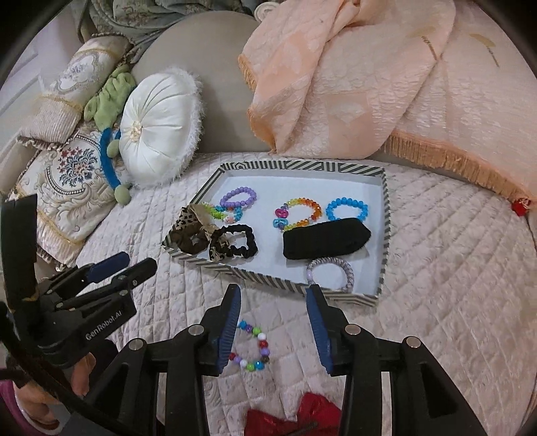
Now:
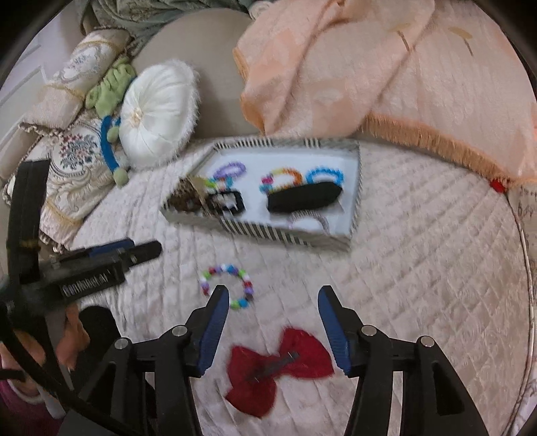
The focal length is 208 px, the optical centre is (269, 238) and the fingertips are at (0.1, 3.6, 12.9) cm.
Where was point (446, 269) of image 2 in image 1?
[471, 319]
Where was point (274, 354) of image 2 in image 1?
[292, 419]
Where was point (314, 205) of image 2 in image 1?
[336, 250]
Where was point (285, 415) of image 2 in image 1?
out of view
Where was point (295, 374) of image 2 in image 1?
out of view
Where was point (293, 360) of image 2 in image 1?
[312, 428]
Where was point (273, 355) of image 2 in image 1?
[291, 420]
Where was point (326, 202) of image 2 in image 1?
[351, 248]
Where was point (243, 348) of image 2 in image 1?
[259, 412]
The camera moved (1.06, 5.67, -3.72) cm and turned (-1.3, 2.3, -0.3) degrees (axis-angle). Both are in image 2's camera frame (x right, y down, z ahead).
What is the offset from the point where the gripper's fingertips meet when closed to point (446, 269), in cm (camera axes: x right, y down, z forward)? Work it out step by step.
In image 1: (471, 319)
Lens distortion: too large to triangulate
Depth by eye ≈ 19.7 cm
Right of the camera ≈ 23.1 cm
Down from the camera ≈ 4.1 cm
Offset = (right, down, depth) − fingertips = (23.1, 4.1, 19.7) − (0.1, 3.6, 12.9) = (23.0, 0.5, 6.8) cm
Would the fingertips close on that exact spot? no
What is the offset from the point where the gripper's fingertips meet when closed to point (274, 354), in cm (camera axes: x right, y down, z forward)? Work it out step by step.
In image 1: (292, 419)
Lens distortion: too large to triangulate
Depth by eye ≈ 18.8 cm
Right of the camera ≈ 0.4 cm
Down from the camera ≈ 11.8 cm
Offset = (right, down, depth) − fingertips = (0.4, 11.8, 18.8) − (0.1, 3.6, 12.9) = (0.3, 8.2, 5.9) cm
Would the fingertips close on that exact spot? no
